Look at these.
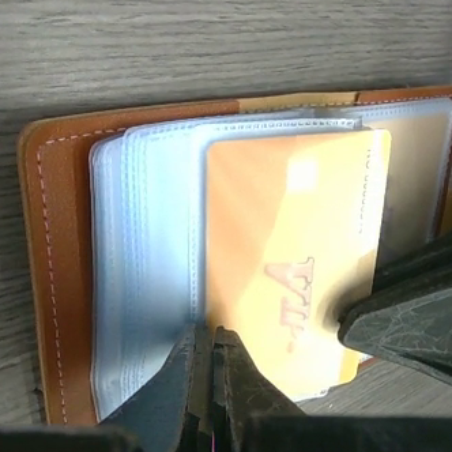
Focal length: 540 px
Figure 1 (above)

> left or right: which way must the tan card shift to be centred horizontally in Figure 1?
Left
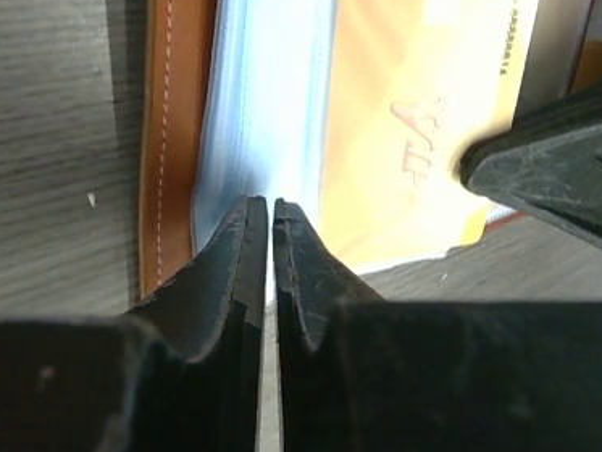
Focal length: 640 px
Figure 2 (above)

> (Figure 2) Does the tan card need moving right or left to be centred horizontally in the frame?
Left
